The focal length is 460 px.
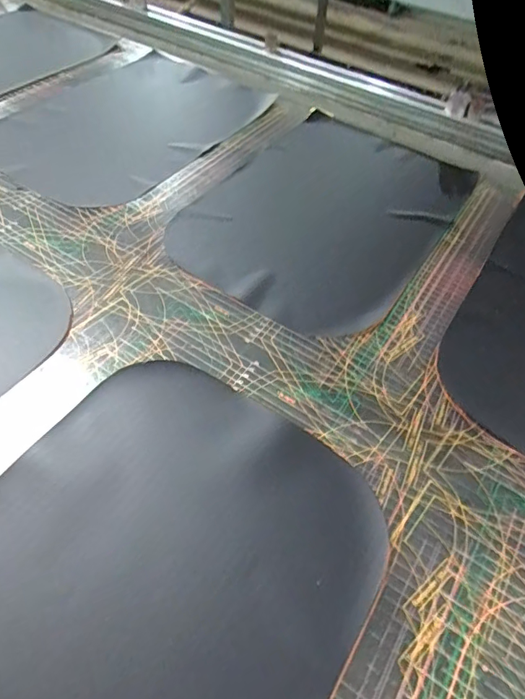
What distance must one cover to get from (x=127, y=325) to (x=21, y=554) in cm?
24.9

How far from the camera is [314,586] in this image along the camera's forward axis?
38.0 cm

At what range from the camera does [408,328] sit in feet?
1.800

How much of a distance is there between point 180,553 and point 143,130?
73.0 centimetres

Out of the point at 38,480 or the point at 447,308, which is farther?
the point at 447,308

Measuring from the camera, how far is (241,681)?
344mm

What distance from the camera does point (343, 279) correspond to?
1.913 feet

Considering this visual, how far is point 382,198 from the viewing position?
68.8 centimetres

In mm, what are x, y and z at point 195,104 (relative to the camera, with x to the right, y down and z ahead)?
(-122, -450, 849)

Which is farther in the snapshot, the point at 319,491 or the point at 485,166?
the point at 485,166

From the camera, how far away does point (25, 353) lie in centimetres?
50.3

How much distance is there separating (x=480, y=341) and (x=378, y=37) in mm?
2445

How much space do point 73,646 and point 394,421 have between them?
34.1 cm

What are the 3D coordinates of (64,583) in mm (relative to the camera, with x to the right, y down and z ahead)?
(-160, 189, 373)

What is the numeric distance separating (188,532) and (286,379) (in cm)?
18.4

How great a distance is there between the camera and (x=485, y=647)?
362 mm

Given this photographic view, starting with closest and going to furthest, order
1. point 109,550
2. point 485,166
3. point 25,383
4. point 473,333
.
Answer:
point 109,550 < point 25,383 < point 473,333 < point 485,166

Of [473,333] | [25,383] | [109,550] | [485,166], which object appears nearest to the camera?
[109,550]

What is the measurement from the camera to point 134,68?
34.56 inches

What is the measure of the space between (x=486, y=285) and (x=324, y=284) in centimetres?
21.1

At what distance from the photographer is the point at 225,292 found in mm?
566

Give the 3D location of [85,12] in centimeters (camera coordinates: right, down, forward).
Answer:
(-40.4, -76.9, 105.4)

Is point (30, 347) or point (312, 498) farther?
point (30, 347)
